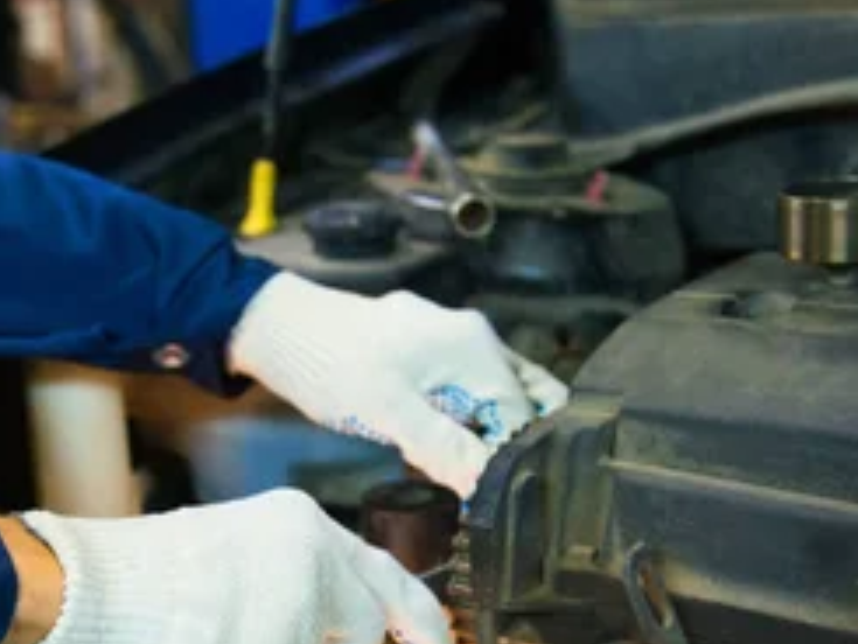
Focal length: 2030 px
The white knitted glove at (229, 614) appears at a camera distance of 0.851m.
